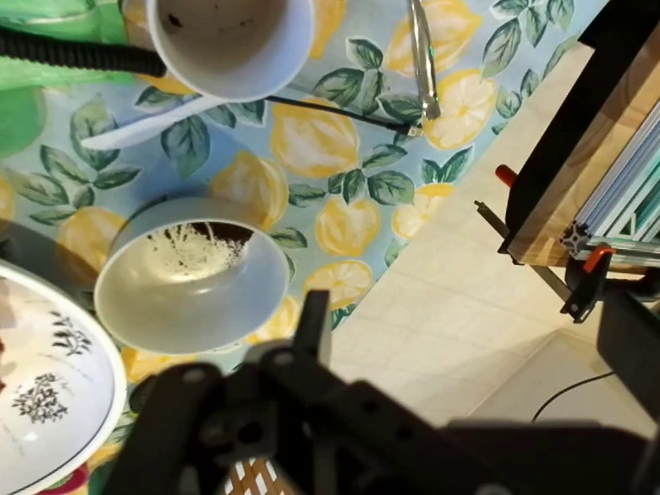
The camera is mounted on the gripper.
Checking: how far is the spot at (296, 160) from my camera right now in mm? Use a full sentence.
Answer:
The distance from the camera to the spot at (296, 160) is 432mm.
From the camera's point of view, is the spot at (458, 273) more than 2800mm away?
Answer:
nope
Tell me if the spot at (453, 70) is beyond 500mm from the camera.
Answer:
nope
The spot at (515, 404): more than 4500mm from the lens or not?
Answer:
nope
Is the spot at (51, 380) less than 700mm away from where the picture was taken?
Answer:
yep
